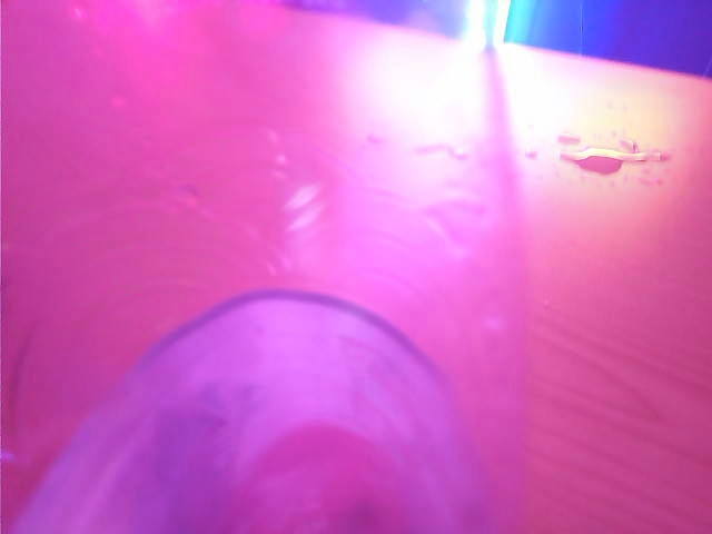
**Looking at this photo, is point column 626, row 132 or point column 356, row 68 farther from where the picture was taken? Answer in a sentence.**
Point column 356, row 68 sits farther back.

**Distance from camera to point column 53, row 241: does it exceed 7 in? Answer yes or no.**
Yes.

**Which of point column 531, row 384 and point column 190, row 172 is at the greater distance from the camera? Answer in a sentence.**
It would be point column 190, row 172.

